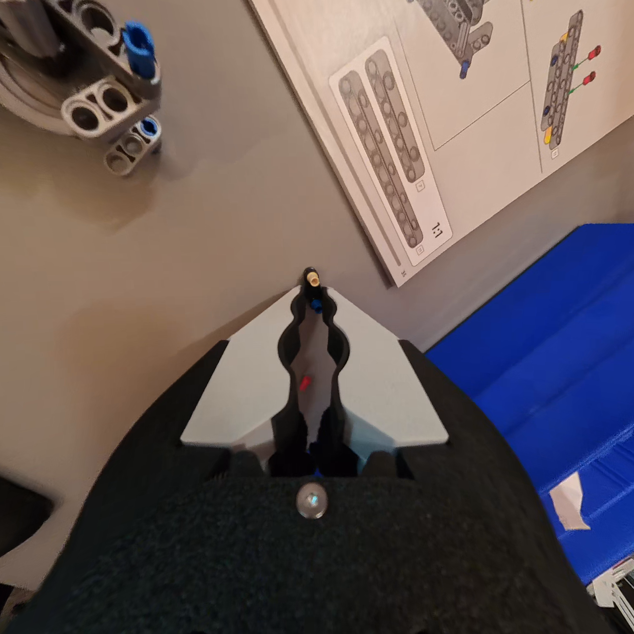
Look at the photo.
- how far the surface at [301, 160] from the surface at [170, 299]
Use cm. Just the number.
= 9.4
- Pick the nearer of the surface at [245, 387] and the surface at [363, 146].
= surface at [245, 387]
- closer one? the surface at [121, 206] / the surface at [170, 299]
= surface at [121, 206]
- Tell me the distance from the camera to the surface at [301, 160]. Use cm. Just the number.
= 12.6
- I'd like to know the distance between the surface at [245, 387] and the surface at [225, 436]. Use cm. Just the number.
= 1.5
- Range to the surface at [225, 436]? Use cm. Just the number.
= 6.5
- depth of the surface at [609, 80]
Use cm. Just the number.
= 14.8
